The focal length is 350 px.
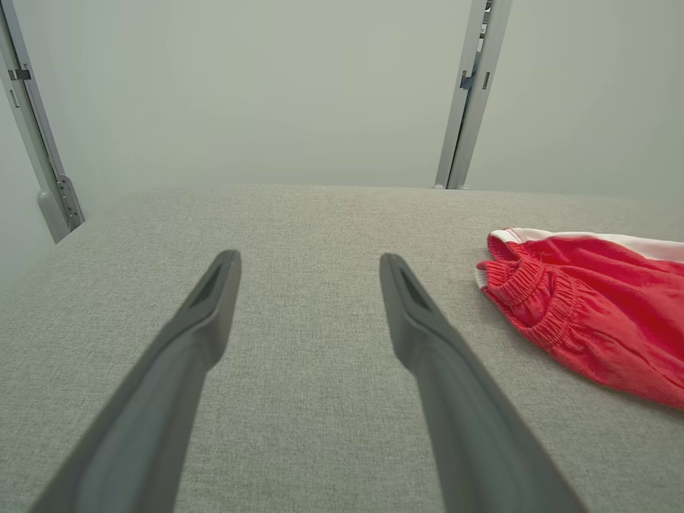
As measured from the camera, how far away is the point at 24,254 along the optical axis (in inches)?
26.31

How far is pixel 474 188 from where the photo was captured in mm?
926

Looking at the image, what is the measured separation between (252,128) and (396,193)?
477 mm

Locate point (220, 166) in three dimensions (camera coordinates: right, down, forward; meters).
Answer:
(-0.310, -0.232, 0.858)

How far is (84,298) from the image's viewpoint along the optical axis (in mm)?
281

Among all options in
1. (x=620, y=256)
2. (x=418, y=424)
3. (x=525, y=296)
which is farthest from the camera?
(x=620, y=256)

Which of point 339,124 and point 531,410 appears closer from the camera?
point 531,410

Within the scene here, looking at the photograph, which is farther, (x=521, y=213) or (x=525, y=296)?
(x=521, y=213)

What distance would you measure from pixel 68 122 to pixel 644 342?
3.553ft

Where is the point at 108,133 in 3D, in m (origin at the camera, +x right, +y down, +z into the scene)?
(-0.578, -0.307, 0.790)

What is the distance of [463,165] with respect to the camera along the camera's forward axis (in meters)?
0.896

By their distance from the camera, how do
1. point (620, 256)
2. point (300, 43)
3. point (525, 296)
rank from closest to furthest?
1. point (525, 296)
2. point (620, 256)
3. point (300, 43)

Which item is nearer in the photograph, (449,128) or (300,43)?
(300,43)

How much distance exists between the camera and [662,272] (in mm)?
284

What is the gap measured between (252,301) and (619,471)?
0.258 metres

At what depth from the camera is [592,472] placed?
21.0cm

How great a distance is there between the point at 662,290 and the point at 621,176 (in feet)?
2.727

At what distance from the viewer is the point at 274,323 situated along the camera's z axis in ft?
0.884

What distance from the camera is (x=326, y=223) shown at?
40.1 centimetres

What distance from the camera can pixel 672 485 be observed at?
20.8 cm

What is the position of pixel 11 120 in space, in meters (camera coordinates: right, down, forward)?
(-0.676, -0.280, 0.613)

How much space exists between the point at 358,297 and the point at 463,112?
69.9 centimetres

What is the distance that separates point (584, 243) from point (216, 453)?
1.049ft
